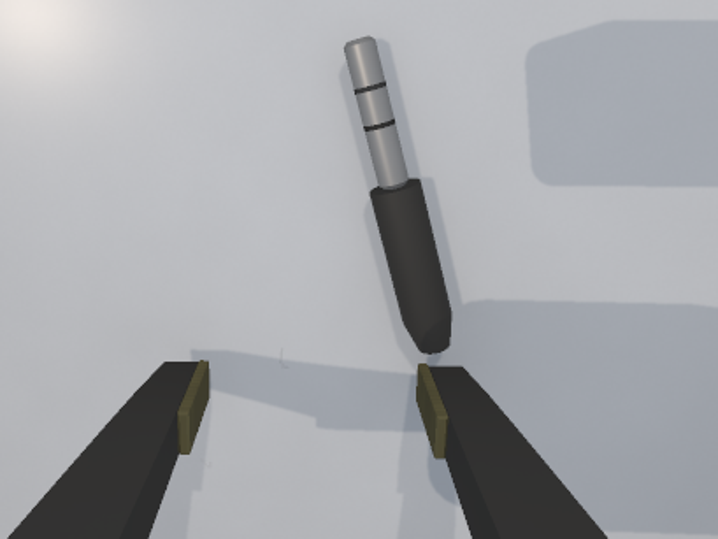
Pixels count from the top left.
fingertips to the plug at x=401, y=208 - 4 centimetres
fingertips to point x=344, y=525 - 4 centimetres
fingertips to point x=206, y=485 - 4 centimetres
